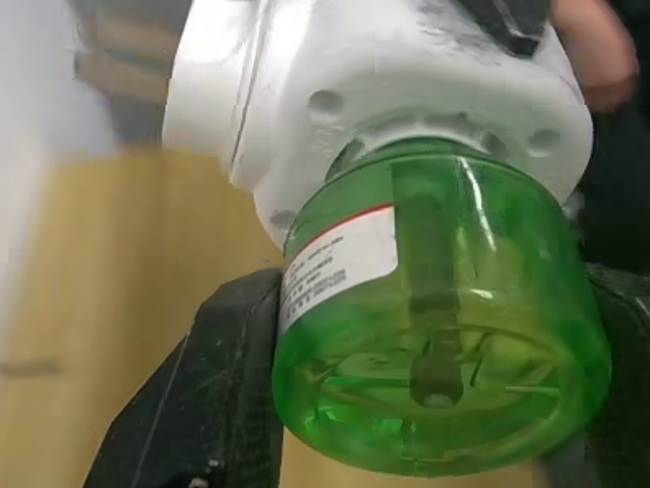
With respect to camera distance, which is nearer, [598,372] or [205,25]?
[598,372]

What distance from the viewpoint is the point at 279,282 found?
8.8 cm

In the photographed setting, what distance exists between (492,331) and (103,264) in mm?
434

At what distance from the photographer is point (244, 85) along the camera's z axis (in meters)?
0.100

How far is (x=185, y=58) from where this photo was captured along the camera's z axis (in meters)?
0.100

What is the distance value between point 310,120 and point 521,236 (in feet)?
0.122

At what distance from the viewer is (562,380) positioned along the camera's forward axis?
0.244 feet

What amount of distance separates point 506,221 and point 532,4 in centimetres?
3.7

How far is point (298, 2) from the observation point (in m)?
0.102

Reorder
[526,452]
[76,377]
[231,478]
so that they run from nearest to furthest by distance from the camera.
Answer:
1. [231,478]
2. [526,452]
3. [76,377]

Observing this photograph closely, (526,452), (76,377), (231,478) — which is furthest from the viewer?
(76,377)

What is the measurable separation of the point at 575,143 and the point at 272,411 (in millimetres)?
63

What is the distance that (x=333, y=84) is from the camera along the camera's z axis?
0.093 meters

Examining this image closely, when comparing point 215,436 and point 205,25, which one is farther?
point 205,25

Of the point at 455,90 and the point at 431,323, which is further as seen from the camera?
the point at 455,90

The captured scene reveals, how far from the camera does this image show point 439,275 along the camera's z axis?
7.2 centimetres

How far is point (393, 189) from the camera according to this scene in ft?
0.267

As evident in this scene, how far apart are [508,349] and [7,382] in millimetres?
393

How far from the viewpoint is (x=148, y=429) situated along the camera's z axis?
0.065 metres

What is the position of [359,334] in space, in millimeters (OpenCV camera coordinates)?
(4, 10, 73)

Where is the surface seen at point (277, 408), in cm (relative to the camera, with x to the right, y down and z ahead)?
(-0.6, 2.1, 8.2)

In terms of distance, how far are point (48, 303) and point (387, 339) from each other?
0.418 metres

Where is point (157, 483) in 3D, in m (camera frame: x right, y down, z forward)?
(-0.015, 0.022, 0.059)
